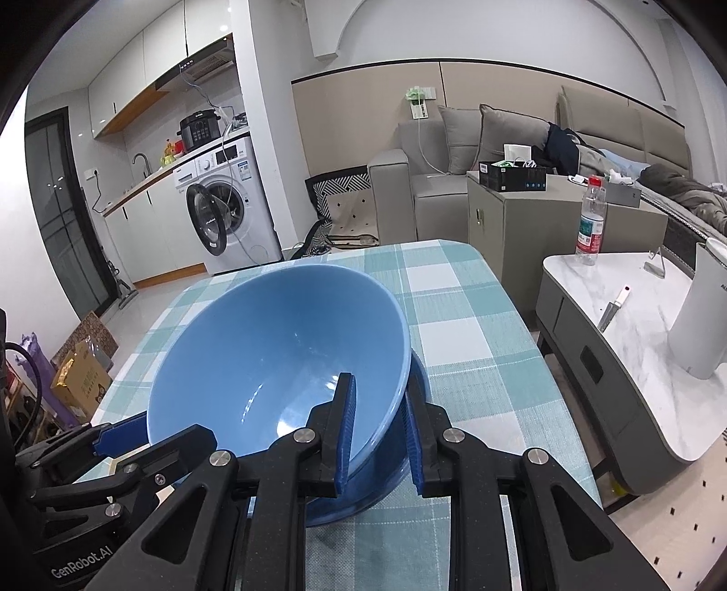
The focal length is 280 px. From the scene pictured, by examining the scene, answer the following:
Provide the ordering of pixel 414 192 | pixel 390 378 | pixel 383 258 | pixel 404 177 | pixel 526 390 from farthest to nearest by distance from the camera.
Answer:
pixel 414 192, pixel 404 177, pixel 383 258, pixel 526 390, pixel 390 378

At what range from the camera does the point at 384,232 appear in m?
1.345

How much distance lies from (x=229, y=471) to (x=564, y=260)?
2.528 feet

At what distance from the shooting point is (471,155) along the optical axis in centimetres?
140.0

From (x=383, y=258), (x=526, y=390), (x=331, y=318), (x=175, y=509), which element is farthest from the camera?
(x=383, y=258)

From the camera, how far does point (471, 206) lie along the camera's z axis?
0.978 meters

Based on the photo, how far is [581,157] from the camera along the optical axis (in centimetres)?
97.7

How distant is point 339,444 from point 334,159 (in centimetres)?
209.5

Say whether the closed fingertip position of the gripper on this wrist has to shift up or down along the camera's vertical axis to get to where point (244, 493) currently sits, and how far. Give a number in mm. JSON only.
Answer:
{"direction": "down", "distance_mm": 17}

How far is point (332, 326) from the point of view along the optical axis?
20.0cm

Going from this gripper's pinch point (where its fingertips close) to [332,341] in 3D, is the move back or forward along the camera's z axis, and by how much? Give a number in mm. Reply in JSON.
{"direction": "forward", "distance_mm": 72}

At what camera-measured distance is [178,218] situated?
5.155 feet

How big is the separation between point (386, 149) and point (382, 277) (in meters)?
1.678

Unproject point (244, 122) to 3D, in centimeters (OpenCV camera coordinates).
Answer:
(-79.9, -116.3, 124.4)

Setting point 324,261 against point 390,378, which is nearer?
point 390,378

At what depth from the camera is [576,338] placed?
18.64 inches

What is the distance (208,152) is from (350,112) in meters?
0.985

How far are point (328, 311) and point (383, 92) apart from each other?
1964 millimetres

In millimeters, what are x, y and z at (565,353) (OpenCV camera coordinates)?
(430, 89, 524)

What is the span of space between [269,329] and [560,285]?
0.586 meters

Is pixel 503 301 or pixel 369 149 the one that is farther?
pixel 369 149

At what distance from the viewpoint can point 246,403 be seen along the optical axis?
7.48 inches

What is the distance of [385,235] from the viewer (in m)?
1.353

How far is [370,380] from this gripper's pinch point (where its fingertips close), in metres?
0.042

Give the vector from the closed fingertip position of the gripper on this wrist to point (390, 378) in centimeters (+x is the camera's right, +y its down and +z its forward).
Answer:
(0.7, -0.1, 2.2)

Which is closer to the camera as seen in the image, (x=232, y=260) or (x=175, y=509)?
(x=175, y=509)

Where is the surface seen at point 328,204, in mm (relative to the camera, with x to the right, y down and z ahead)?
(-364, -838, 1996)
